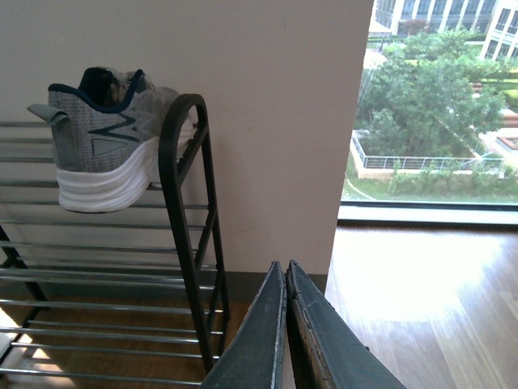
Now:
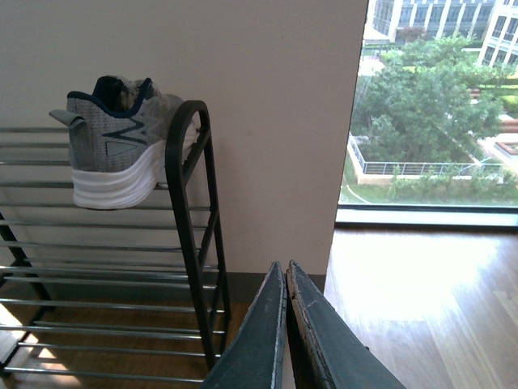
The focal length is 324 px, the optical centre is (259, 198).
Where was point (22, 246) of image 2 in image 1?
[15, 246]
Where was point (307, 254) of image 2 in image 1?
[308, 253]
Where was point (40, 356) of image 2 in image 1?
[34, 356]
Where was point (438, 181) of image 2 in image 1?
[438, 175]
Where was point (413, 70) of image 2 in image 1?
[415, 64]
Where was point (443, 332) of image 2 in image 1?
[447, 334]
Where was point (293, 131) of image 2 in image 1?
[295, 127]
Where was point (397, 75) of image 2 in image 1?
[399, 69]
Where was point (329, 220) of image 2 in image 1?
[331, 218]
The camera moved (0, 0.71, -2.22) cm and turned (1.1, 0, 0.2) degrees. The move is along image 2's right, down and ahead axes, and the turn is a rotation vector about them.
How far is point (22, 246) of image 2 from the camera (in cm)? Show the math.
In image 1: (15, 246)
Lens distortion: small
Without the rotation = (15, 246) rotated by (-1.1, 0, -0.2) degrees = (14, 253)
Parallax in x = 14 - 22 = -8 px, too small to triangulate
Depth by eye: about 69.4 cm
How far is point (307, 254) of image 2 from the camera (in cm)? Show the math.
In image 1: (308, 253)
Lens distortion: small
Without the rotation = (308, 253) rotated by (-1.1, 0, -0.2) degrees = (308, 259)
Parallax in y = 259 - 254 = 5 px, too small to triangulate
Depth by eye: about 66.8 cm
